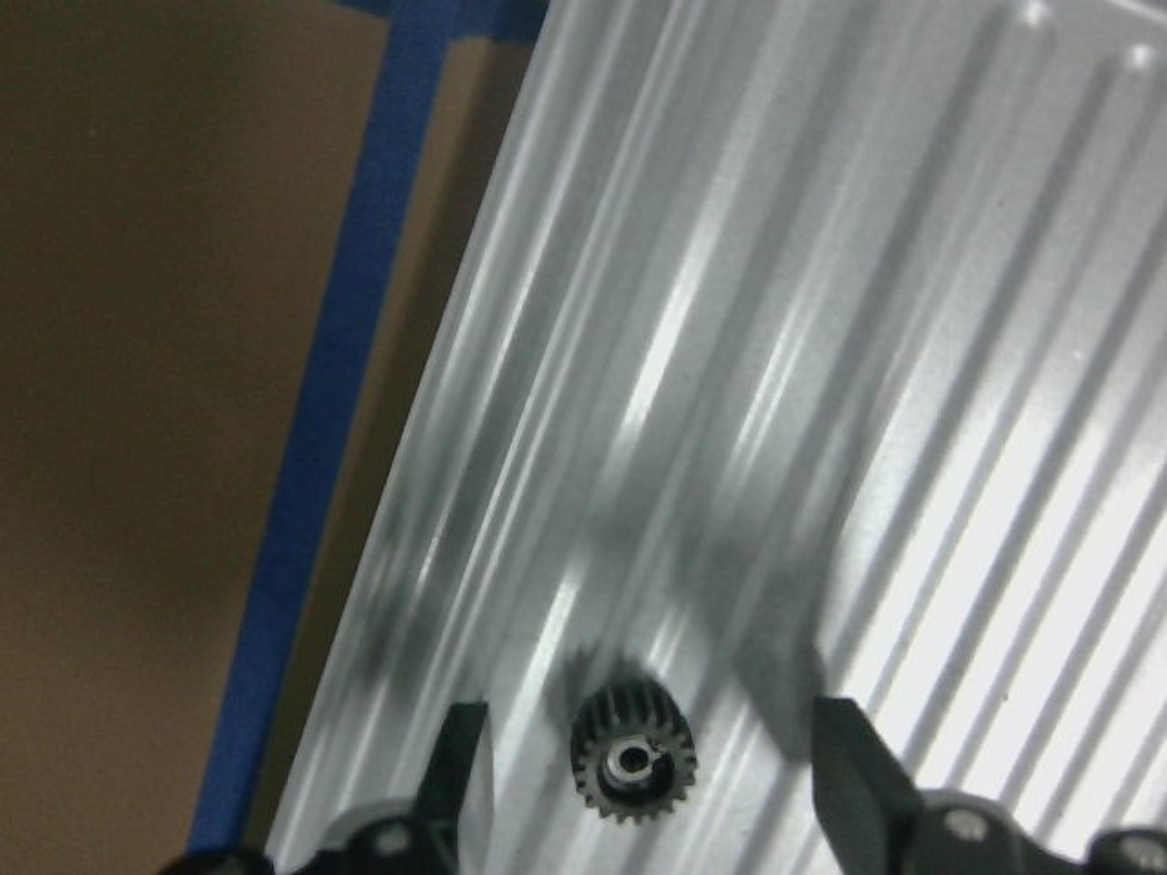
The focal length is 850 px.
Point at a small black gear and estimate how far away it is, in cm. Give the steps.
Pixel: (633, 755)
Endpoints: (573, 770), (690, 731)
Size in the image = √((690 − 573)² + (770 − 731)²) = 123 px
Actual size ≈ 2.1 cm
Distance from the camera = focal length × actual size / size in the image = 850 × 2.1 / 123 = 14.5 cm
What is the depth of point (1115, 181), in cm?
14.2
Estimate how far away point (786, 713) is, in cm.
15.9
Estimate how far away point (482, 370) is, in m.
0.144
